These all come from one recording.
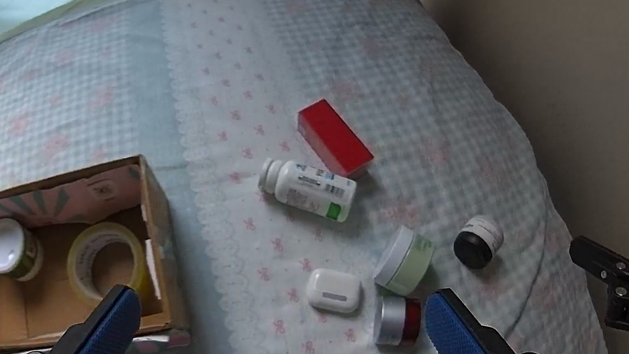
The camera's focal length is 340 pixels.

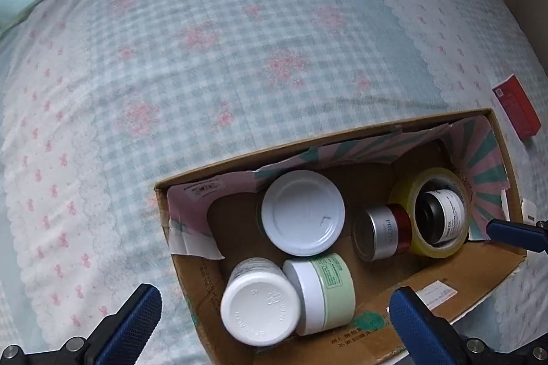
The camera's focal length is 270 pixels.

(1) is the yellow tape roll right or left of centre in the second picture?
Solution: right
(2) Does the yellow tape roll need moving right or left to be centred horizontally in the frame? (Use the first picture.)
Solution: right
